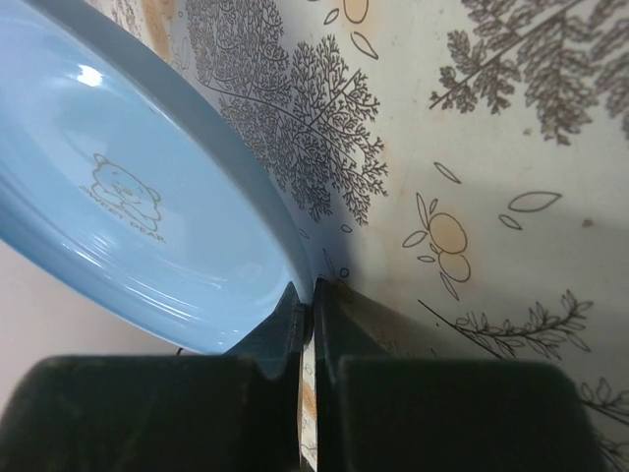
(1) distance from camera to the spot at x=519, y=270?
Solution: 71 millimeters
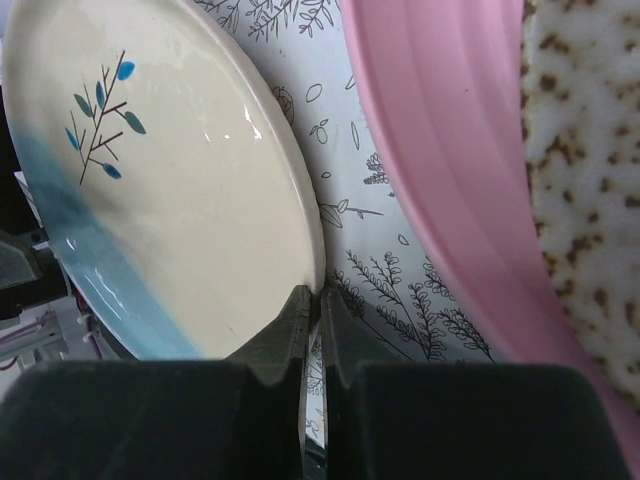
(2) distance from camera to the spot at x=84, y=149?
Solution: 204 millimeters
